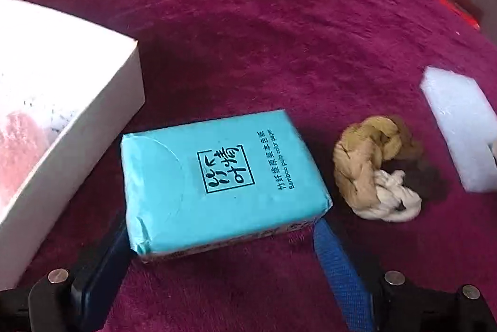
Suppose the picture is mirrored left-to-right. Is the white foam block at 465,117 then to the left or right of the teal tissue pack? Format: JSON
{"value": "left"}
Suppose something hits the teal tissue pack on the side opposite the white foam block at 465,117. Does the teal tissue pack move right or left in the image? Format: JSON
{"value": "right"}
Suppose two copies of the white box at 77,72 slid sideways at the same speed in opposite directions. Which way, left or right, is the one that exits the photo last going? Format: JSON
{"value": "right"}
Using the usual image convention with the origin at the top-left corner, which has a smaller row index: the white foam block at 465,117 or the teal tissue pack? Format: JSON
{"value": "the white foam block"}
